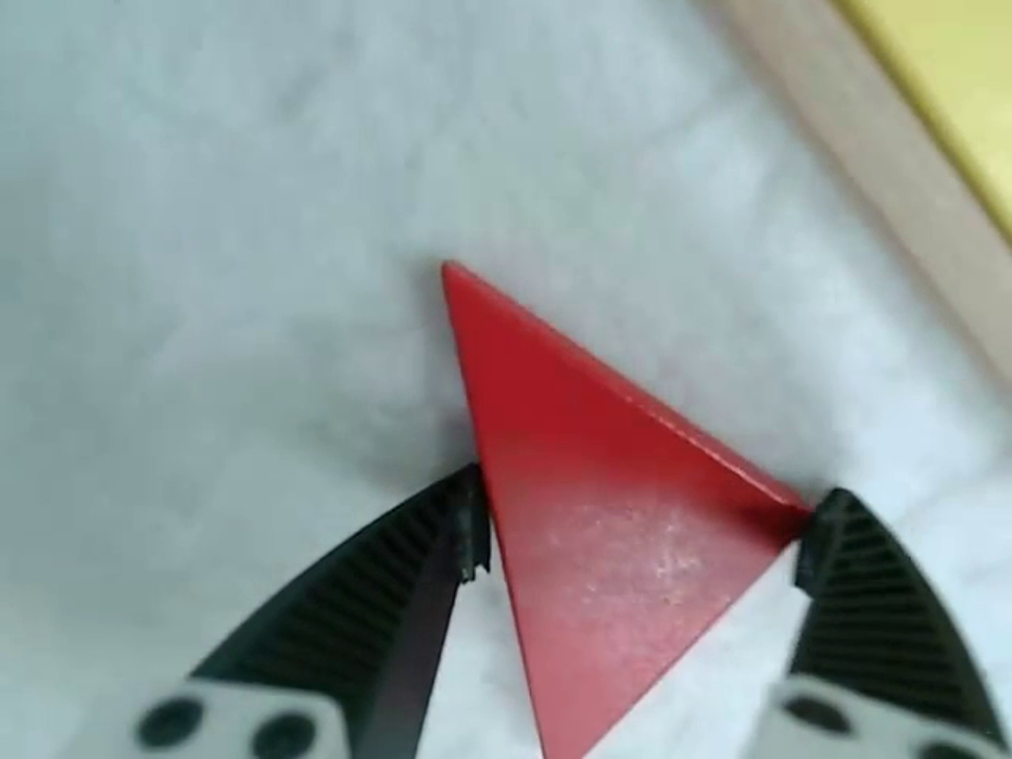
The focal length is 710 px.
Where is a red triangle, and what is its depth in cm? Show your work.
Pixel: (634, 525)
Endpoints: (494, 515), (746, 461)
Apparent size = √((746 − 494)² + (515 − 461)²) = 258 px
Actual size ≈ 4.2 cm
Depth = focal length × actual size / apparent size = 710 × 4.2 / 258 = 11.6 cm
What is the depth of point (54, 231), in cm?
10.6
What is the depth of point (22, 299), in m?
0.109
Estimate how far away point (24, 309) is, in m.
0.110
